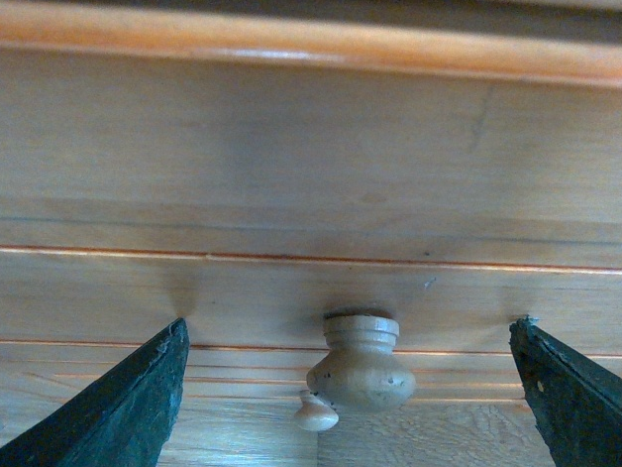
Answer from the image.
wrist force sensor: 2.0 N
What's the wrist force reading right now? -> 2.0 N
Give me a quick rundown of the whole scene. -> The camera is close up on pale wooden furniture with horizontal edges running across the frame. A rounded knob sits low between two dark textured gripper fingers, with a smaller-looking knob just below and to its left. Nothing is being held by the fingers.
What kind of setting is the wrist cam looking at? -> Front of a wooden furniture piece
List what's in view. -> Two knobs, wooden panels, two dark gripper fingers
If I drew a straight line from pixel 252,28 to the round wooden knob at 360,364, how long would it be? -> Roughly 6.9 cm.
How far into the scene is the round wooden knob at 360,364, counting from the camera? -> Roughly 8.5 cm.
